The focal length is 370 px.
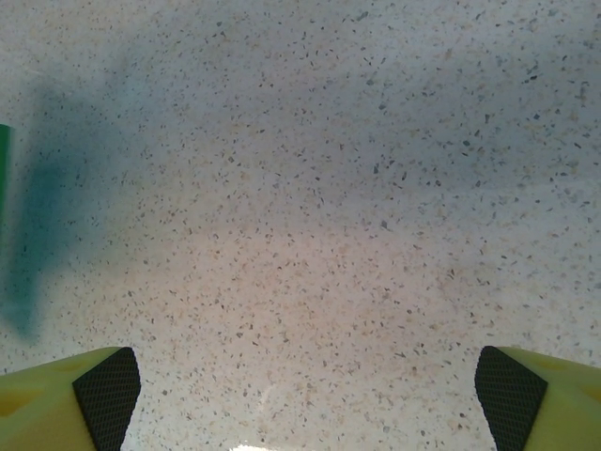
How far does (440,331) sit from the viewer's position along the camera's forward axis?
183mm

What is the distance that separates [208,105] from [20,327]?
0.252 m

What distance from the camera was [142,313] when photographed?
261 millimetres

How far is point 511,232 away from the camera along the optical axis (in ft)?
0.577

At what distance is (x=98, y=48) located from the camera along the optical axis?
319mm

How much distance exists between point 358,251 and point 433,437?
99 millimetres

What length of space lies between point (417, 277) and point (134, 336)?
0.200m

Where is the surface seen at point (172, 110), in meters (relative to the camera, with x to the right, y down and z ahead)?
(-0.097, -0.089, 0.274)

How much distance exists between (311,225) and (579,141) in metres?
0.139

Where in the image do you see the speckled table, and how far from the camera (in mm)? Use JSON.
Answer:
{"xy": [357, 188], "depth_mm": 210}

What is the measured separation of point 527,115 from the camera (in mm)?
179

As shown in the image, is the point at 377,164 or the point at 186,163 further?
the point at 186,163

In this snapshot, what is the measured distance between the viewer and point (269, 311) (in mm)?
222

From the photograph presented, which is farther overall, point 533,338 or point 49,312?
point 49,312

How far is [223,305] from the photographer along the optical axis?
0.235 metres

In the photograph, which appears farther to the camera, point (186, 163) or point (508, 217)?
point (186, 163)

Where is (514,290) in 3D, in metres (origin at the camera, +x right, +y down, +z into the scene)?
(0.100, 0.029, 0.172)

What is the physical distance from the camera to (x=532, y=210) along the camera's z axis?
17.3 cm
